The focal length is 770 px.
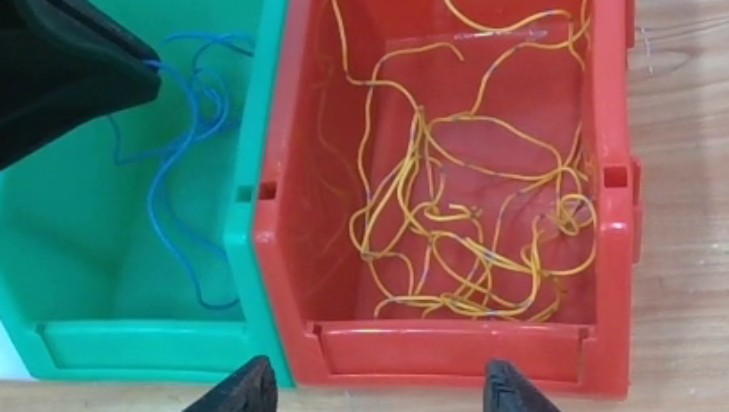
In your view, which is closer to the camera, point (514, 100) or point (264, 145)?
point (264, 145)

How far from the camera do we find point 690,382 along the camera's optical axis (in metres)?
0.265

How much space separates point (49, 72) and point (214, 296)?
13.0 centimetres

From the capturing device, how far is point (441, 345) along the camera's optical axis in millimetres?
258

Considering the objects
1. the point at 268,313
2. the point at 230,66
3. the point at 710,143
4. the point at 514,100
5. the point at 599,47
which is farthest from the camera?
the point at 230,66

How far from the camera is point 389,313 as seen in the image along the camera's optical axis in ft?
1.023

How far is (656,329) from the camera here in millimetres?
276

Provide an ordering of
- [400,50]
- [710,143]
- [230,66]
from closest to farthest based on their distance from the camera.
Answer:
[710,143], [400,50], [230,66]

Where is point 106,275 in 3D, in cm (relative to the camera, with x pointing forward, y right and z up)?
(35.7, -11.8, -3.3)

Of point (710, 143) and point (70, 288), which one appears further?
point (70, 288)

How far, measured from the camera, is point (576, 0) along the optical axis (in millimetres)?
321

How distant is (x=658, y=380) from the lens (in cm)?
26.9

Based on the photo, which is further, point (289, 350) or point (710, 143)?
point (710, 143)

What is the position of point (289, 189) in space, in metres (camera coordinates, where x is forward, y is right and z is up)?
(0.264, -0.025, 0.005)

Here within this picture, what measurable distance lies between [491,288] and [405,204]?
2.14 inches

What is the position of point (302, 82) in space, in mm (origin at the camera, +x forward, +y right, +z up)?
(279, -22, 43)

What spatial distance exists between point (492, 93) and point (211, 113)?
140mm

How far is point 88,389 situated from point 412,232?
6.52 inches

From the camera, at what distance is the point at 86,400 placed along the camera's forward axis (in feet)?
1.142

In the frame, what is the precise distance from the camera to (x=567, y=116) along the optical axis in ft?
1.054

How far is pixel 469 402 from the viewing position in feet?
0.948

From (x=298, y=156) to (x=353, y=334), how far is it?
65mm

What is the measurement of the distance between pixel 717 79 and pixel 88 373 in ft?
0.925
